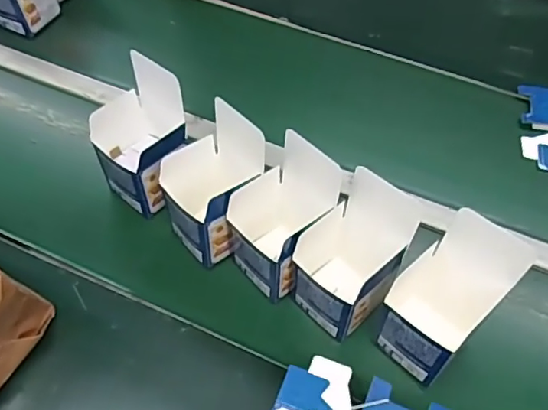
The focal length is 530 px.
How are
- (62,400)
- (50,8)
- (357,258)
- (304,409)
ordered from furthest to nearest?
1. (50,8)
2. (357,258)
3. (62,400)
4. (304,409)

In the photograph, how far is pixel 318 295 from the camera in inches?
21.89

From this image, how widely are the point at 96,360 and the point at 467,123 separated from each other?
0.594 m

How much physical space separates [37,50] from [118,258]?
1.409 ft

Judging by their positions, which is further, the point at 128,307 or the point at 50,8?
the point at 50,8

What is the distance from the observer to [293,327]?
2.018 feet

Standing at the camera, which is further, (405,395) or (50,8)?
(50,8)

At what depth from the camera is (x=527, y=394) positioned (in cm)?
56.1

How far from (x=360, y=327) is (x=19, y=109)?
58.3 cm

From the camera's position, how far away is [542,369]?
57.4 cm

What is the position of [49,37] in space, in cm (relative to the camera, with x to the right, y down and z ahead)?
(-37.1, -27.7, 87.7)

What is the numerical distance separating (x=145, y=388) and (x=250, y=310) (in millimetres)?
144

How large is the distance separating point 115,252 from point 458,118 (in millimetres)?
521

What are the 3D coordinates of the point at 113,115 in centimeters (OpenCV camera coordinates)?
(-19.7, -10.9, 65.0)

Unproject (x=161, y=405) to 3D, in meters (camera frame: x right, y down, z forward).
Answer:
(-0.120, 0.213, 0.557)

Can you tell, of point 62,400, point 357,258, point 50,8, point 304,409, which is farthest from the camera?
point 50,8

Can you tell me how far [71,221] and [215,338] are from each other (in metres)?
0.250

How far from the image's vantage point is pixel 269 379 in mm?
566

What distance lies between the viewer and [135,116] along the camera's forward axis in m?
0.673

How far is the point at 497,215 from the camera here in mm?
729

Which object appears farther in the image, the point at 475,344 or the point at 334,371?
the point at 475,344

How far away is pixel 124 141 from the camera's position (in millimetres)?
685

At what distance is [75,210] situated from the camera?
0.692 metres
